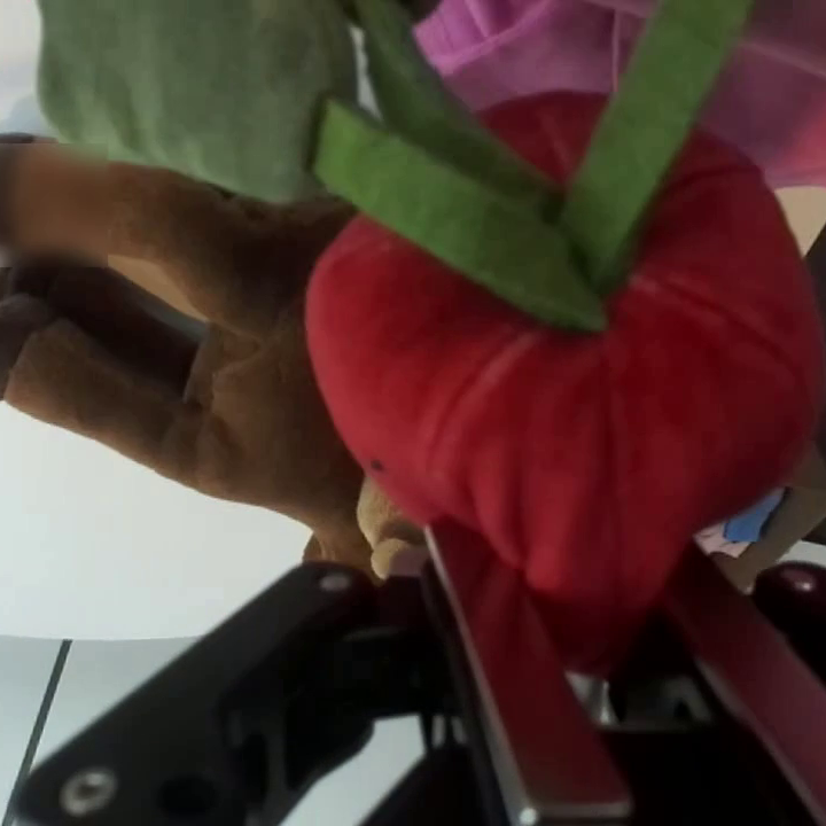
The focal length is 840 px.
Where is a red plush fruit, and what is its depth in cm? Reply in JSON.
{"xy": [584, 443], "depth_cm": 10.7}
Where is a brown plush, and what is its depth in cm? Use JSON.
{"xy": [146, 394], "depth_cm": 24.3}
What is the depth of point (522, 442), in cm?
10.9
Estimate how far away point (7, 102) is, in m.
0.243
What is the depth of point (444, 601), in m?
0.109
